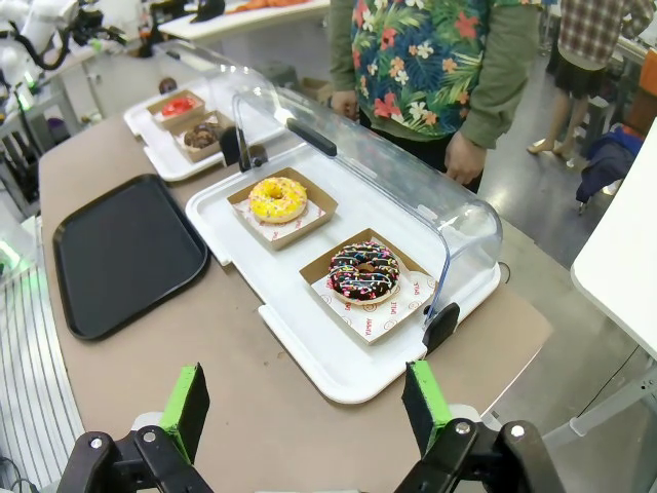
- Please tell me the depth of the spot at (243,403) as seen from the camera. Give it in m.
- It's roughly 0.407 meters from the lens.
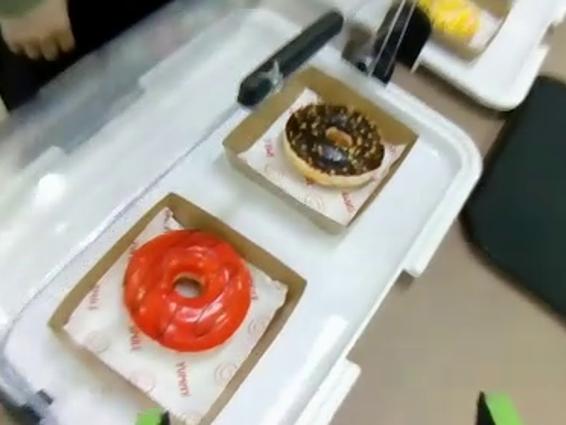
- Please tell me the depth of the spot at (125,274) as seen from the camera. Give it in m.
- It's roughly 0.383 meters from the lens.
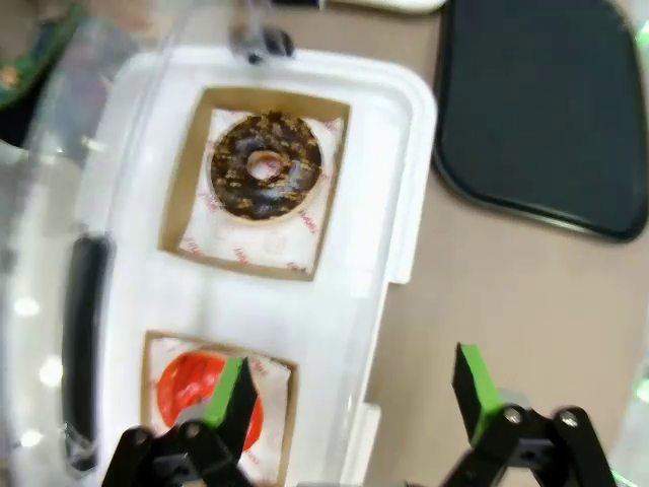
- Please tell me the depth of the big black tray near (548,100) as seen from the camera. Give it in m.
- It's roughly 0.309 meters from the lens.
